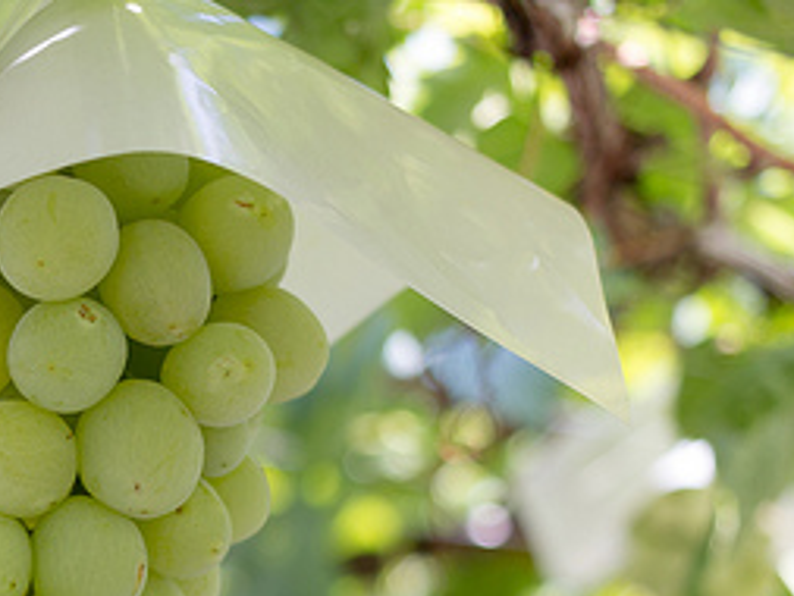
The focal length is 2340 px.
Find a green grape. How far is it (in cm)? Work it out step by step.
Pixel: (139, 450)
Opposite edges: (120, 384), (155, 516)
Apparent size = √((155 − 120)² + (516 − 384)²) = 137 px
True size ≈ 3.0 cm
Depth = focal length × true size / apparent size = 2340 × 3.0 / 137 = 51.2 cm
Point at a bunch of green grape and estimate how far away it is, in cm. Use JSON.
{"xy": [73, 437], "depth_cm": 53.2}
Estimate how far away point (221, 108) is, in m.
0.506
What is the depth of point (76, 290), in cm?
51.8
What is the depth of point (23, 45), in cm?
52.3
